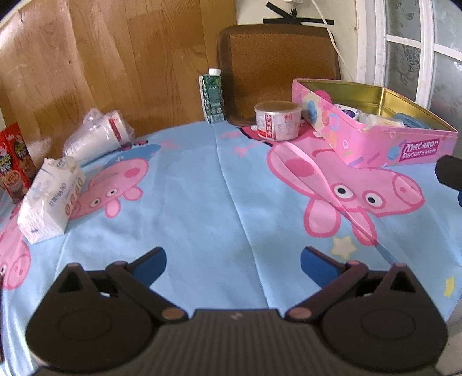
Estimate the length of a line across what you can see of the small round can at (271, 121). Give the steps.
Physical span ≈ 8.0 cm
Endpoints: (255, 121), (301, 121)
Apparent span = 301 − 255 = 46 px
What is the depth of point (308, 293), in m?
0.16
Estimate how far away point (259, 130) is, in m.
0.38
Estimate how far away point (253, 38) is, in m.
0.43
